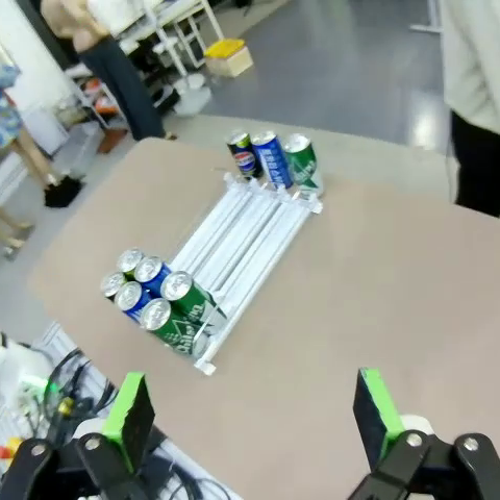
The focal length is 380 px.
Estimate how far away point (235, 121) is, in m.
2.657
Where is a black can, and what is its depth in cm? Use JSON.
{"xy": [238, 143], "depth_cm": 75.3}
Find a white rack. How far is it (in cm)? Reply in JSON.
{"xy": [235, 247], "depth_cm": 74.1}
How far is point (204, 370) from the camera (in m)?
0.607
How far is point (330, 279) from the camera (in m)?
0.634
